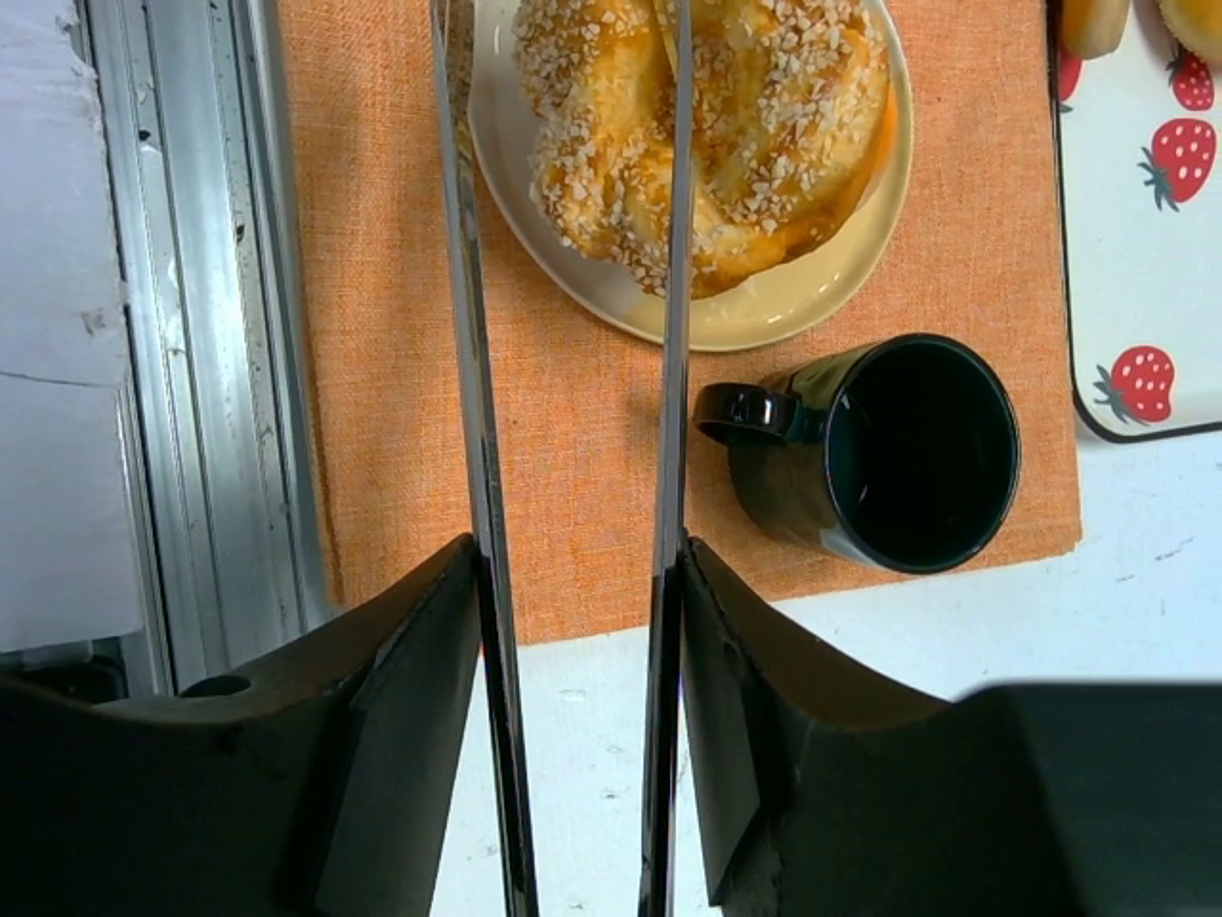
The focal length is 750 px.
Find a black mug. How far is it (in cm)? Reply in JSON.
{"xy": [875, 453], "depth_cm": 35.1}
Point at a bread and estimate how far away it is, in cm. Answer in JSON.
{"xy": [791, 71], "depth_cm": 20.5}
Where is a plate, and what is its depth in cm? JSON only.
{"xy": [791, 297], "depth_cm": 33.9}
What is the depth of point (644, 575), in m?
0.32
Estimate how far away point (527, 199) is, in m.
0.30
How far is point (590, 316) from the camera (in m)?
0.31
